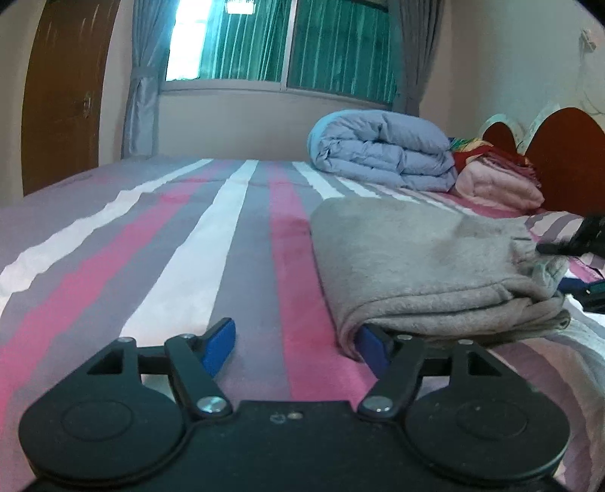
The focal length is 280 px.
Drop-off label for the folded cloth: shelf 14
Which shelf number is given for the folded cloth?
Shelf 14
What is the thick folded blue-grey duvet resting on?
The striped bed
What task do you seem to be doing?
Folding a grey piece of fabric on a bed.
Quick one: depth of the striped bed at (211, 242) (centimetres)? Round it. Leave out the unit.
28
Where along the depth axis is pixel (373, 318), counting from the camera (centimetres)? Round it. Leave out the unit.
14
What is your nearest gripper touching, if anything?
The folded grey fabric
